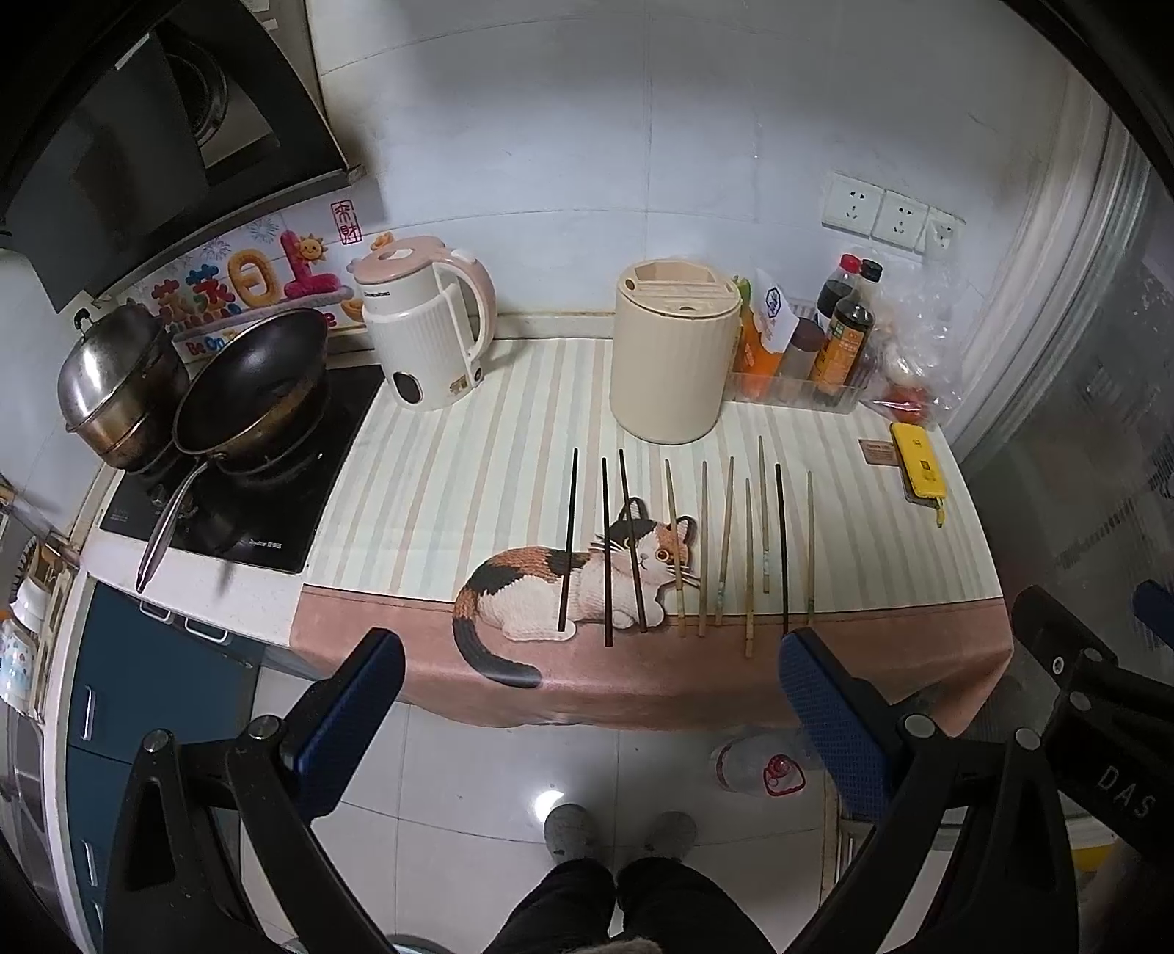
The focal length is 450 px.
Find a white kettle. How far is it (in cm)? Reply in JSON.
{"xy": [430, 349], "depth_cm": 56.4}
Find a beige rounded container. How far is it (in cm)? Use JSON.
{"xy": [674, 310], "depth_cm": 44.6}
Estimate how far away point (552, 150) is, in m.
0.467
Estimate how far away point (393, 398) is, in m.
0.661
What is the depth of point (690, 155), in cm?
46.4
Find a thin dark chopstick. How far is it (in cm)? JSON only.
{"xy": [577, 448], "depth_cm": 59.7}
